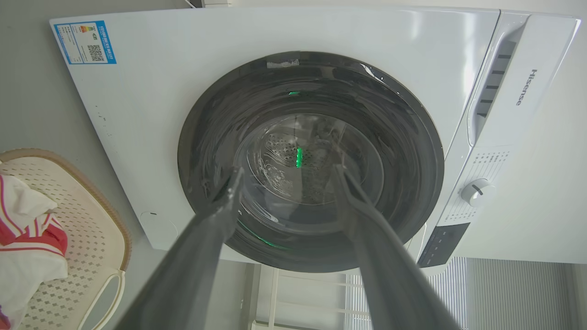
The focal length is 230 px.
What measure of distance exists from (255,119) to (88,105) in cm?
35.8

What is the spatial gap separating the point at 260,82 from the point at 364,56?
15.5 cm

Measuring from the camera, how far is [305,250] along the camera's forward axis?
0.535 meters

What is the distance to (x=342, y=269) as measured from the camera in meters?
0.531

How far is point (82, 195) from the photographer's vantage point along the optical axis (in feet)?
1.176

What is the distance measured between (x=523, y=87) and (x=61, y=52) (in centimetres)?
81.6

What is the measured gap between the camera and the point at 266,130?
0.439 m

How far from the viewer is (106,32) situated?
1.178 ft

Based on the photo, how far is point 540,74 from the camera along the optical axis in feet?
1.032

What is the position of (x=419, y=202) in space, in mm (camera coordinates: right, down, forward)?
(241, 85, 422)

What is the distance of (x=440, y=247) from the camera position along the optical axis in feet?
1.831

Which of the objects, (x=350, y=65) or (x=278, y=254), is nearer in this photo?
(x=350, y=65)

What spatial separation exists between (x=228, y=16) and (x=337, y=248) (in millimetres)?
499

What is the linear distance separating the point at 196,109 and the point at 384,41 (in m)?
0.307

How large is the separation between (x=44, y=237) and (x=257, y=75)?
18.07 inches

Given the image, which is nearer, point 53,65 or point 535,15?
point 535,15

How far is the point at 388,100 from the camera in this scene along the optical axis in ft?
1.097

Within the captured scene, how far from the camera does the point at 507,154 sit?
0.393 m

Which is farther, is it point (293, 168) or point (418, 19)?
point (293, 168)

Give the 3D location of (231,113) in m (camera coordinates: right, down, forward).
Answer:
(-0.103, -0.074, 0.380)

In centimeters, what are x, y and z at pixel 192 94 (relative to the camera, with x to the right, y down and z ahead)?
(-17.5, -11.1, 39.0)
